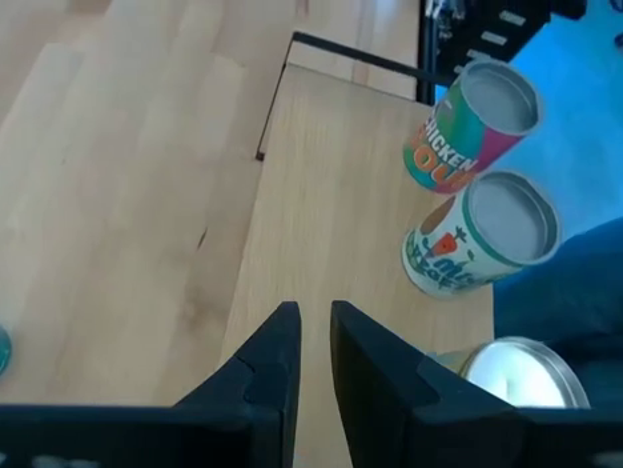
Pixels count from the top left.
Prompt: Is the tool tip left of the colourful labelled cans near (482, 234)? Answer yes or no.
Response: yes

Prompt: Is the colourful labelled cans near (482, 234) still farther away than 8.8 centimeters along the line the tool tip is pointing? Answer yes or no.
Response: yes

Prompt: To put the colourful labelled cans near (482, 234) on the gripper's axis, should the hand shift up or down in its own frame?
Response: down

